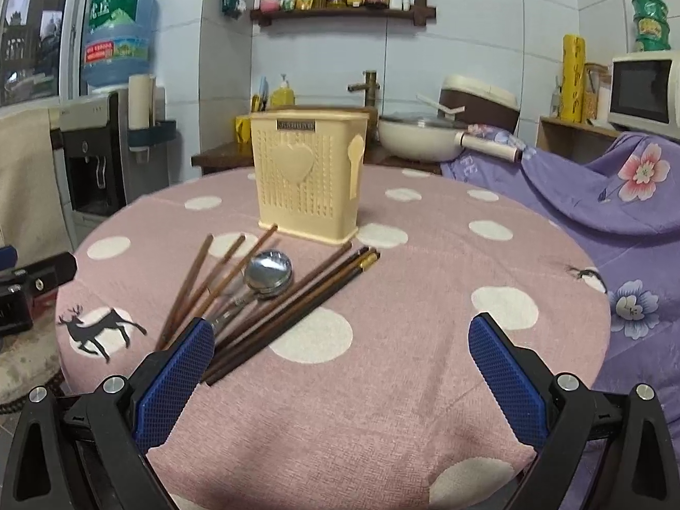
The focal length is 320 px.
<question>With the gripper opened to 60 millimetres, will the cream perforated utensil holder seen at column 306, row 152 fit between the fingers? Reply YES or NO.</question>
<answer>NO</answer>
<question>which of the cream perforated utensil holder seen at column 306, row 152 and the metal spoon seen at column 269, row 271 does the camera see from farther away</question>
<answer>The cream perforated utensil holder</answer>
<question>Tell me how far into the scene the pink dotted cloth seen at column 372, row 423 sits, measured from the camera.</question>
<answer>About 166 millimetres</answer>
